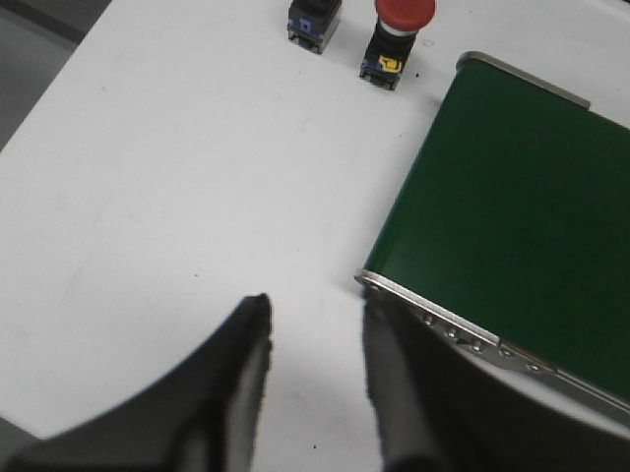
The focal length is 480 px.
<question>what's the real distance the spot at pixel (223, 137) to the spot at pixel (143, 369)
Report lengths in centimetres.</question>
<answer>16.7</answer>
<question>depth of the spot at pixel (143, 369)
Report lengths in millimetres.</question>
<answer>308</answer>
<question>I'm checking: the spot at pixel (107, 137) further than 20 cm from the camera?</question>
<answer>yes</answer>
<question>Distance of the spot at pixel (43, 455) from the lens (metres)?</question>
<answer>0.058</answer>
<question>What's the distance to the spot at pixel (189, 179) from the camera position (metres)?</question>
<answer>0.344</answer>
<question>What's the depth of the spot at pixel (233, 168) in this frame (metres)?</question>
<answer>0.347</answer>
